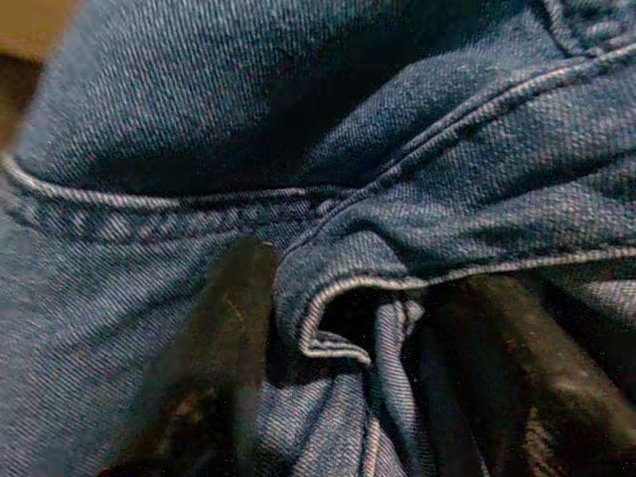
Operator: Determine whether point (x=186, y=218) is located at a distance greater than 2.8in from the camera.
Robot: Yes
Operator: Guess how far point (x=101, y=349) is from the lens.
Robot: The camera is 3.7in from point (x=101, y=349).
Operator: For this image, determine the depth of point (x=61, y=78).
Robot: Its depth is about 3.1in.
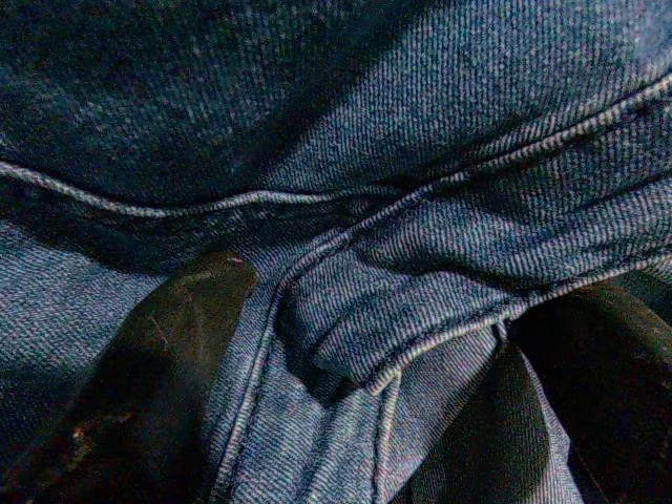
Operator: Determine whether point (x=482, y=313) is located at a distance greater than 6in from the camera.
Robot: No
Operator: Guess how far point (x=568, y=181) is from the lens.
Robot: The camera is 2.8in from point (x=568, y=181).
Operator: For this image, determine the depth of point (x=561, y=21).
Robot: Its depth is about 2.4in.
